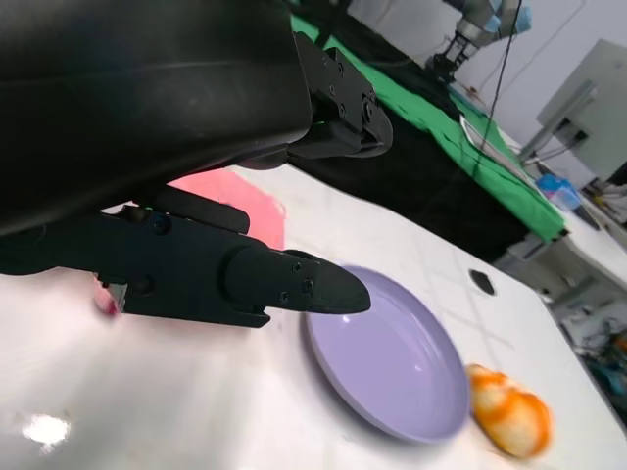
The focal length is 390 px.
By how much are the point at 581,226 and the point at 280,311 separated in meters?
1.298

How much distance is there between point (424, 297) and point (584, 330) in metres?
2.292

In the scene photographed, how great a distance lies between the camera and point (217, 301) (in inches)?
3.81

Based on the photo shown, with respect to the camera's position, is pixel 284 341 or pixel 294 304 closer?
pixel 294 304

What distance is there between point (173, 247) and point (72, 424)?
0.671ft

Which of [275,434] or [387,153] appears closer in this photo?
[275,434]

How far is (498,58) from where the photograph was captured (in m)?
1.766

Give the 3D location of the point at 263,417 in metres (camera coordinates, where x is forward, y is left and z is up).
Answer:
(0.294, 0.042, -0.139)

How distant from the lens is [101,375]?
0.820 feet

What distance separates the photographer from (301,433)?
30.2cm

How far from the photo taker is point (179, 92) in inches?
2.52

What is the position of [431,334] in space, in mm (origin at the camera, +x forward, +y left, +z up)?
(468, -136, -120)

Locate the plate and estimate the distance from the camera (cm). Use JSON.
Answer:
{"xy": [392, 363], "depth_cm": 41.3}

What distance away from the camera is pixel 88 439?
0.730 ft

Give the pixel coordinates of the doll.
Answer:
[236,201]

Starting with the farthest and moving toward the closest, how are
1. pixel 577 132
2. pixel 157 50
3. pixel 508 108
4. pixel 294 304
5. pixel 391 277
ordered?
1. pixel 508 108
2. pixel 577 132
3. pixel 391 277
4. pixel 294 304
5. pixel 157 50

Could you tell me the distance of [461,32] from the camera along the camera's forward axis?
1.200 m

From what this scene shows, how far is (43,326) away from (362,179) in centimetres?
80.0

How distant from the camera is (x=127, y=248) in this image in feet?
0.264
